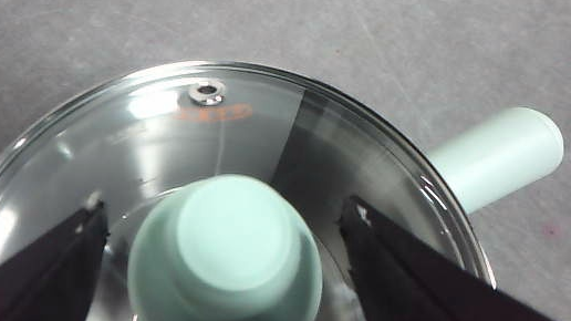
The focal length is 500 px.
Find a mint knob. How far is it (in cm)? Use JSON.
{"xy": [226, 261], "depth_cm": 10.8}
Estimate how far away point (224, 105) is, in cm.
18.8
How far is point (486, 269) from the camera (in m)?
0.15
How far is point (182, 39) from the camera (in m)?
0.38
